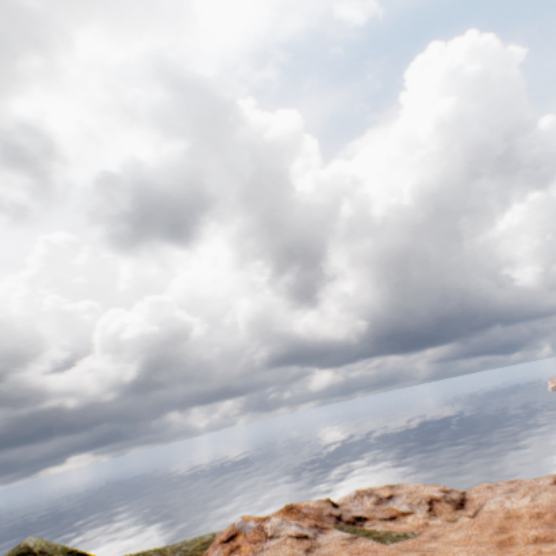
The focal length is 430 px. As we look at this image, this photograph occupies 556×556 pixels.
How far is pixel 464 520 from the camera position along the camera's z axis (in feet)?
114

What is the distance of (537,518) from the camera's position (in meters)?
28.5

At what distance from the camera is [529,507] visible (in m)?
31.5

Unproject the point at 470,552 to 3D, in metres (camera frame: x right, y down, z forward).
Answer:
(10.49, 15.01, 21.12)

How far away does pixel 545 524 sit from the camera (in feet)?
90.6

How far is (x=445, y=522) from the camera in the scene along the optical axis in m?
34.8

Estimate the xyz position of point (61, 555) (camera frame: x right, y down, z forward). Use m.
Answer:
(-14.72, 19.37, 29.54)

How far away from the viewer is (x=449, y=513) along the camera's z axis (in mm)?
36438

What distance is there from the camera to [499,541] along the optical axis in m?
26.2

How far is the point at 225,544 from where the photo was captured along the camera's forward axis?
27045 millimetres

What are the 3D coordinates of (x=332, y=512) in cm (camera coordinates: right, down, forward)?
(454, 1921, 3301)

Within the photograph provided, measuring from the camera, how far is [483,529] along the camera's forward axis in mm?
28967
